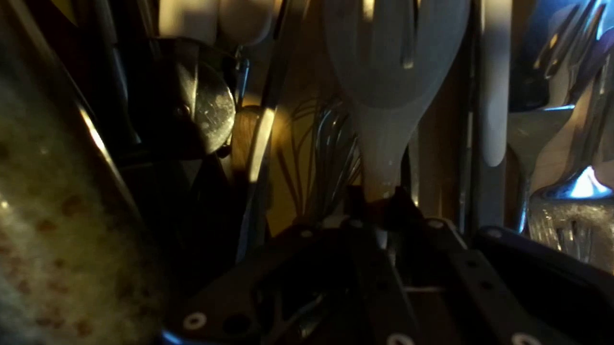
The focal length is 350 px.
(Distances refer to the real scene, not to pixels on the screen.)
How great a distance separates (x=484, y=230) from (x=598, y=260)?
0.193 meters

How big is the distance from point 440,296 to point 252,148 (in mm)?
144

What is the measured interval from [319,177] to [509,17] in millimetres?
138

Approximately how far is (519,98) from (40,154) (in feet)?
0.771

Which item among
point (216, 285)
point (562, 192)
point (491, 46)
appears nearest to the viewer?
point (216, 285)

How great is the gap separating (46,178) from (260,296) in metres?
0.058

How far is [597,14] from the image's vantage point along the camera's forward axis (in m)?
0.191

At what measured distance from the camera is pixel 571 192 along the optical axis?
0.237 m

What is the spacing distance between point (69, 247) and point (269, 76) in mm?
146

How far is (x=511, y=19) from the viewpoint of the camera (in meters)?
0.187

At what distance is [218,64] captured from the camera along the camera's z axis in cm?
20.1

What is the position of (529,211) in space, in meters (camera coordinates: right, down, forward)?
(0.151, 0.025, 0.242)

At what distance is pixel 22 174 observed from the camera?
77 mm

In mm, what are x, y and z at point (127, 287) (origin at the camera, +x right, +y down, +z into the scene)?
(-48, 30, 92)

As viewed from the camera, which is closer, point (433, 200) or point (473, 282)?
point (473, 282)

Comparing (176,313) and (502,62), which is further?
(502,62)

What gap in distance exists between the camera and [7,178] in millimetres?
75

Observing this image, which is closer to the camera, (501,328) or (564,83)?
(501,328)

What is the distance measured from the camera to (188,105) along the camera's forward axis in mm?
205

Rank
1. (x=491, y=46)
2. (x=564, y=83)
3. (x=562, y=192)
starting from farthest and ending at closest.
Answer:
(x=562, y=192), (x=564, y=83), (x=491, y=46)

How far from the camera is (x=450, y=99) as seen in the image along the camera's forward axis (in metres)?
0.212

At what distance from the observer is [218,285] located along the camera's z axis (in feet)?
0.310

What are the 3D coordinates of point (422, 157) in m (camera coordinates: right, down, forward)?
(0.073, -0.011, 0.226)
